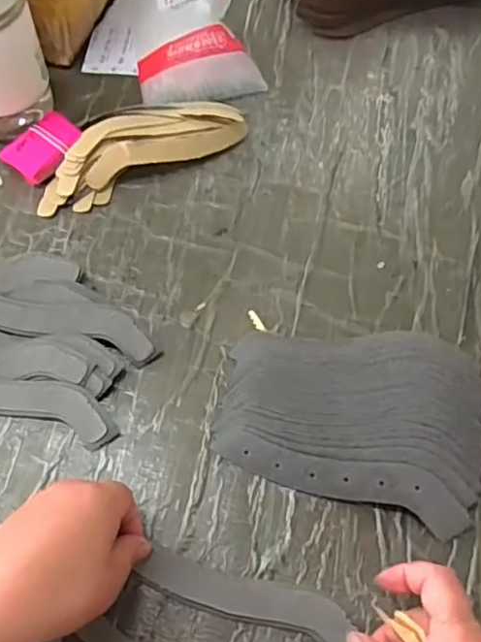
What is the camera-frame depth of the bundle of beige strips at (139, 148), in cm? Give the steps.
Edges: (36, 211), (243, 116)
Actual size across the view ≈ 20.6 cm
Size in the image = √((243 − 36)² + (211 − 116)²) = 228 px
Focal length ≈ 600 px
Depth = focal length × actual size / size in the image = 600 × 20.6 / 228 = 54.2 cm
